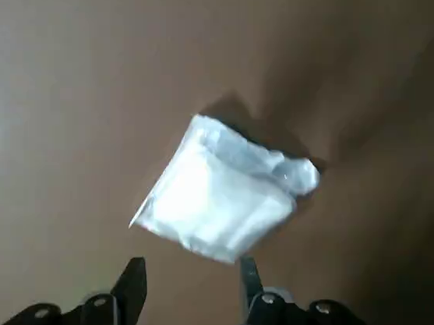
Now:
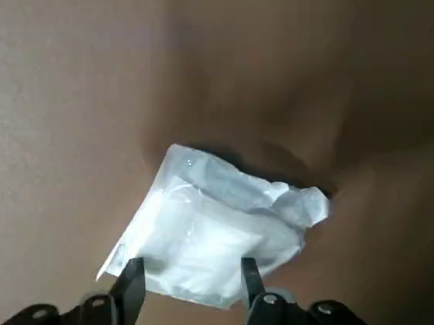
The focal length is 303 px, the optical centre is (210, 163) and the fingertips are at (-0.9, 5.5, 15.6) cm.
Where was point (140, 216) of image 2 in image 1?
[167, 173]
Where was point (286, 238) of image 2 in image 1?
[280, 201]
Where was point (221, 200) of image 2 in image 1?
[231, 164]
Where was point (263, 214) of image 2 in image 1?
[263, 178]
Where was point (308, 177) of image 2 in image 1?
[303, 153]
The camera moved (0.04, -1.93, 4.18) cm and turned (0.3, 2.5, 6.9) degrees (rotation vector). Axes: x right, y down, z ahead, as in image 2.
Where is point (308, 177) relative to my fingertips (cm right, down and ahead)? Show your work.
In image 1: (303, 153)
Lens distortion: small
Corrected for the turn = (303, 153) rotated by (-0.3, -2.5, -6.9) degrees = (287, 145)
Disparity in y = 145 - 177 = -32 px
Pixels from centre = 145 - 163 = -18 px
Depth = (focal length · move down - pixels from centre · move ahead) / disparity = (303 · (-1.93) - (-18) · 4.18) / (-32) = (-584.79 - (-75.24)) / (-32) = -509.55 / (-32) = 15.9 cm
Right of the camera = (x - centre x) · depth / focal length = (308 - 210) · 15.9 / 303 = 5.1 cm
Down from the camera = (y - centre y) · depth / focal length = (177 - 163) · 15.9 / 303 = 0.7 cm
Offset = (right, down, depth) - fingertips = (5.1, 0.7, 15.9) - (-0.9, 5.5, 15.6) = (6.0, -4.8, 0.3) cm
Is that point where the fingertips would close? no
